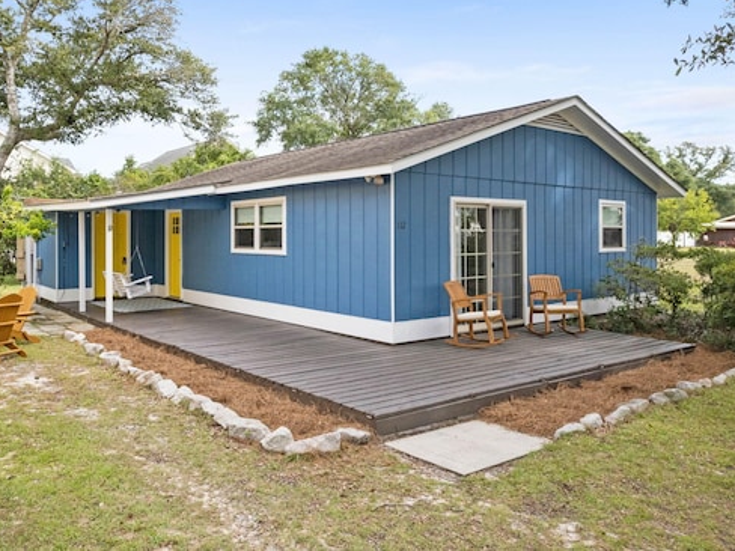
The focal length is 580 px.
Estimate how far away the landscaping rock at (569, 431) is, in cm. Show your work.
Edges: (553, 437), (585, 428)
Actual size ≈ 26.6 cm
Apparent size = √((585 − 553)² + (437 − 428)²) = 33 px
Depth = focal length × actual size ÷ apparent size = 580 × 26.6 ÷ 33 = 467.5 cm
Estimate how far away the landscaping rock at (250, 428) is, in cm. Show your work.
Edges: (227, 425), (269, 432)
Actual size ≈ 32.0 cm
Apparent size = √((269 − 227)² + (432 − 425)²) = 43 px
Depth = focal length × actual size ÷ apparent size = 580 × 32.0 ÷ 43 = 431.6 cm
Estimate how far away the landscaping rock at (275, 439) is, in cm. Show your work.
Edges: (265, 450), (289, 429)
Actual size ≈ 22.6 cm
Apparent size = √((289 − 265)² + (450 − 429)²) = 32 px
Depth = focal length × actual size ÷ apparent size = 580 × 22.6 ÷ 32 = 409.6 cm
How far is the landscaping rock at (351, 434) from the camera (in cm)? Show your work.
Edges: (335, 431), (371, 440)
Actual size ≈ 27.2 cm
Apparent size = √((371 − 335)² + (440 − 431)²) = 37 px
Depth = focal length × actual size ÷ apparent size = 580 × 27.2 ÷ 37 = 426.4 cm
